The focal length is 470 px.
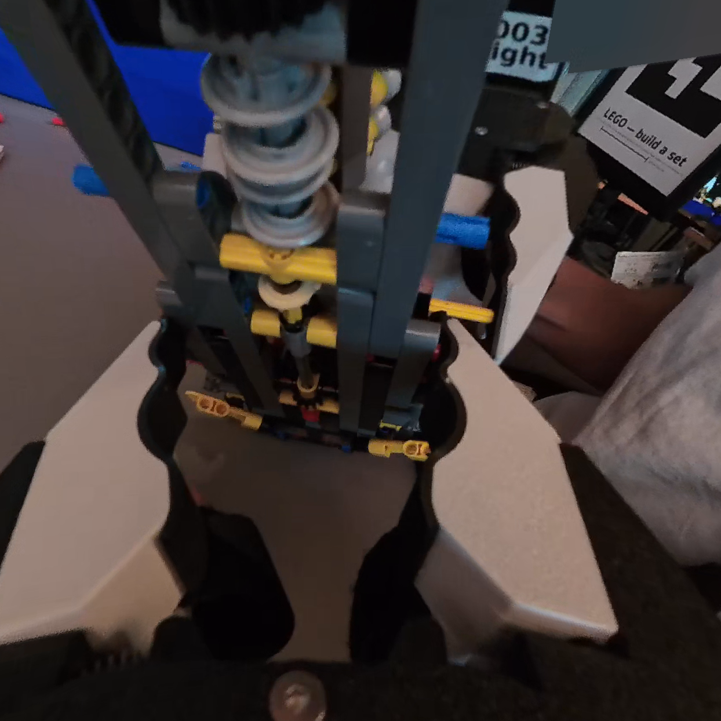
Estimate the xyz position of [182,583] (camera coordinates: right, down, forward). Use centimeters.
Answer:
(-2.8, 3.4, 6.6)

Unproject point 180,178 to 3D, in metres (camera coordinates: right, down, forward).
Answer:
(-0.032, -0.032, 0.080)

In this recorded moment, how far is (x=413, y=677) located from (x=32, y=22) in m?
0.09

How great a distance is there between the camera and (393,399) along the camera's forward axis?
136 millimetres

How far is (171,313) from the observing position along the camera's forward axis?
114mm

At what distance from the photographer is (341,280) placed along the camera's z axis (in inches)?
3.69

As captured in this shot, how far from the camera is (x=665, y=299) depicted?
1.170 ft

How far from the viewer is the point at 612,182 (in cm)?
73.7

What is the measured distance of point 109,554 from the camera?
0.208 ft

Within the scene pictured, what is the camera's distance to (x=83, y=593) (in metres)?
0.06

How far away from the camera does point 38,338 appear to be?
20.6 centimetres

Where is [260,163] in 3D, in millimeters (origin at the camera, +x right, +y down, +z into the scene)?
(-17, -31, 75)

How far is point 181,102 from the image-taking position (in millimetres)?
415
